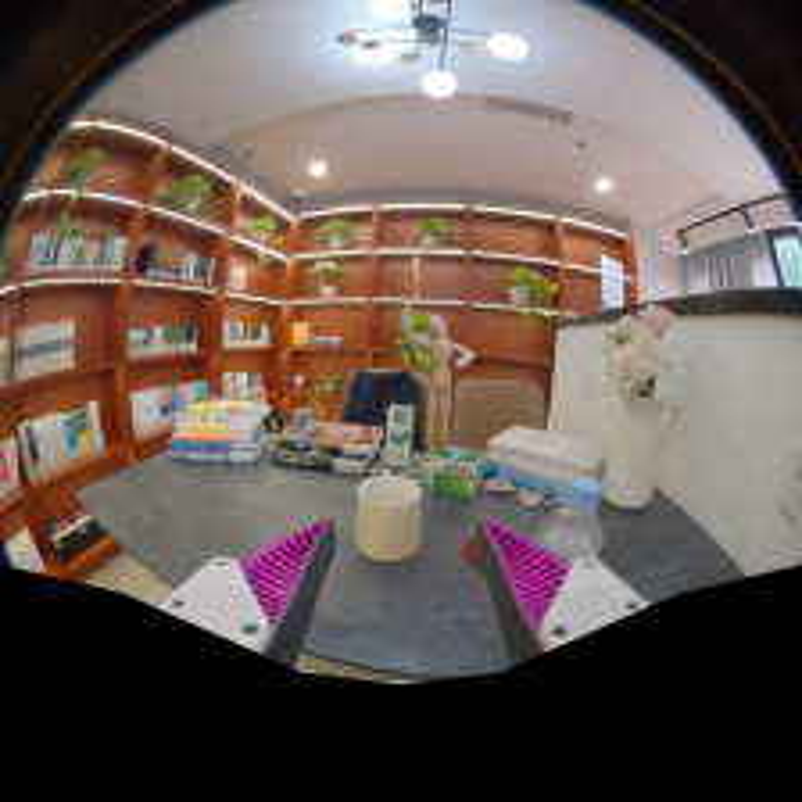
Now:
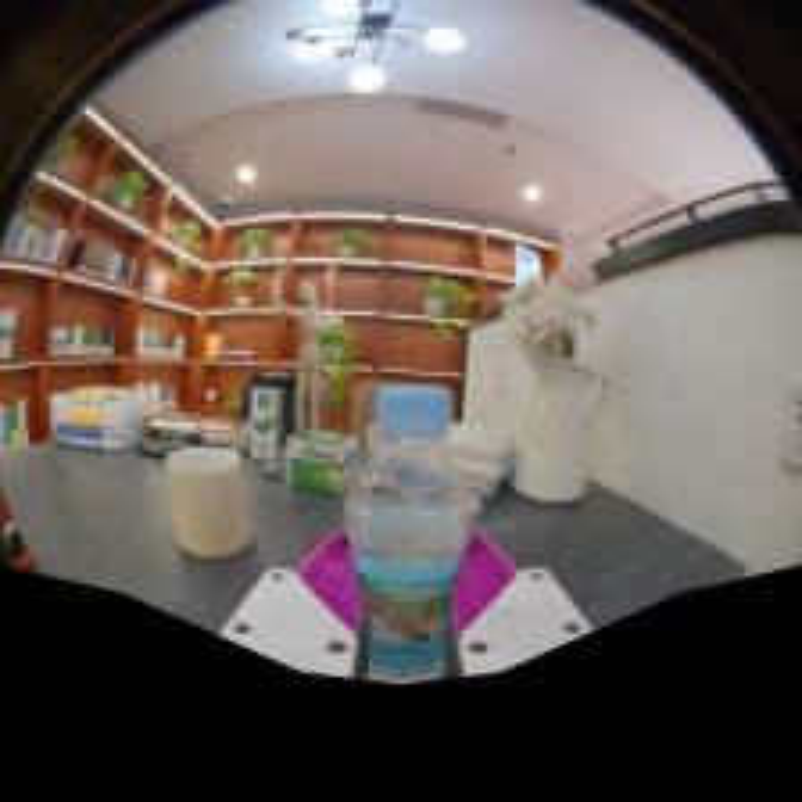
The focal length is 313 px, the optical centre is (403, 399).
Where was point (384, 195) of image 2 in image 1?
[461, 185]
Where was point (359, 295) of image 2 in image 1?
[445, 284]
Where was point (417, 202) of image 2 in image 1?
[493, 191]
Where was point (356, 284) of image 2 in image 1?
[441, 273]
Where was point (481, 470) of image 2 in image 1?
[578, 481]
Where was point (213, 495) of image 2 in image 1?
[405, 518]
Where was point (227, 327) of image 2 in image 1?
[313, 315]
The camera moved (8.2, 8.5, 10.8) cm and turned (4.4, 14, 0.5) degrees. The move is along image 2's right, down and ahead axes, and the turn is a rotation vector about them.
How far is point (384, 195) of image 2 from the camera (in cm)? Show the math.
Same point in image 1: (461, 185)
Lens distortion: too large to triangulate
Depth by eye ≈ 220.8 cm
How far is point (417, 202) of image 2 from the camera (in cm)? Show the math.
Same point in image 1: (493, 191)
Lens distortion: too large to triangulate
Depth by eye ≈ 229.9 cm
